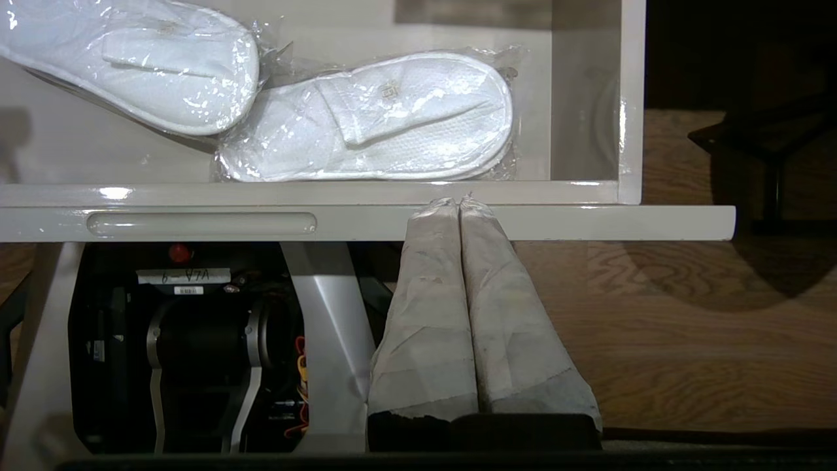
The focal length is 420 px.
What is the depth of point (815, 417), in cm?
82.2
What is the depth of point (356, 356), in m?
0.56
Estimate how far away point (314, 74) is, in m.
0.39
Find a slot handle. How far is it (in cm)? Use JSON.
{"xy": [199, 224], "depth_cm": 21.3}
